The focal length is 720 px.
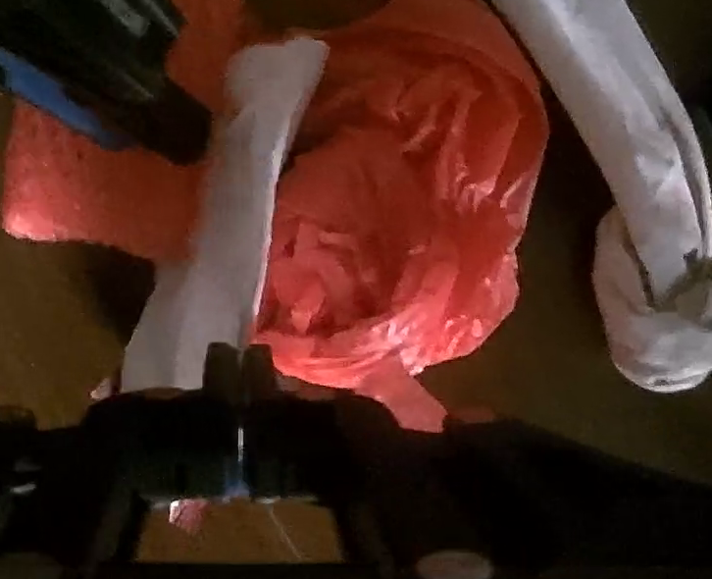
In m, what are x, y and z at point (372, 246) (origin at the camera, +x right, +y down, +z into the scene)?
(0.004, -0.011, 0.187)

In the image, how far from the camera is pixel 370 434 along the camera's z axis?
9.3cm

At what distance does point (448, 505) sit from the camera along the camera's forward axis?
73 mm

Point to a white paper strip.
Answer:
[227,210]

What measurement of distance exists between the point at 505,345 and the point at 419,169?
0.073m

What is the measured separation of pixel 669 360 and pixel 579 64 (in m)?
0.089

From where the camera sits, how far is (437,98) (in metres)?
0.195

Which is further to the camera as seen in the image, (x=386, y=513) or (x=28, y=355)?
(x=28, y=355)

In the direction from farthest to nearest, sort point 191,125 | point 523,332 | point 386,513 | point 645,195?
point 523,332
point 645,195
point 191,125
point 386,513

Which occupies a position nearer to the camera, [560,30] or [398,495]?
[398,495]

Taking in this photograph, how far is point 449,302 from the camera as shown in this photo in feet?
0.651

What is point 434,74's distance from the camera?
0.640 ft

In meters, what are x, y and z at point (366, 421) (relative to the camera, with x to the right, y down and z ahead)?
(0.002, 0.018, 0.098)

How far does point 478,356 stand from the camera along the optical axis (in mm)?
236

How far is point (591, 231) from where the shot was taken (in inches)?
9.20

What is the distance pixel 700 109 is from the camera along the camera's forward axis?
231 millimetres

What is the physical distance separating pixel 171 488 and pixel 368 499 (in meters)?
0.038

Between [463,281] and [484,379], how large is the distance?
0.051 meters
